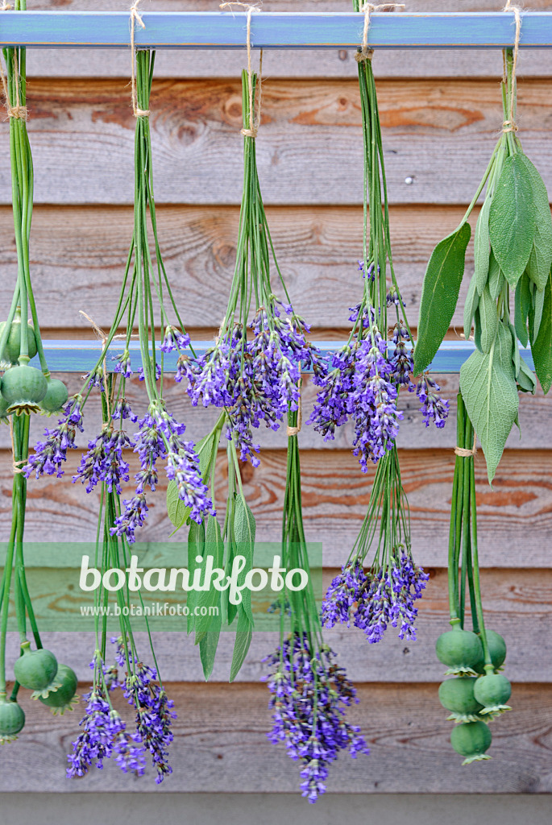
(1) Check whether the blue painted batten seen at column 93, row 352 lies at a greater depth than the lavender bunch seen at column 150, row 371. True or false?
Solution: true
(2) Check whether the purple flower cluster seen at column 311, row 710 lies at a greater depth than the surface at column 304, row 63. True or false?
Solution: false
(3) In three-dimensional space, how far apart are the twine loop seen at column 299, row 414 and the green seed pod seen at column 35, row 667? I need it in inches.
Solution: about 12.7 in
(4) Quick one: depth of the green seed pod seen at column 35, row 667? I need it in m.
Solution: about 0.865 m
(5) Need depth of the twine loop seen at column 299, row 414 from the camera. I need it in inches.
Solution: about 34.9 in
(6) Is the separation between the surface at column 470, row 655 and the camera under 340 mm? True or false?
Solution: false
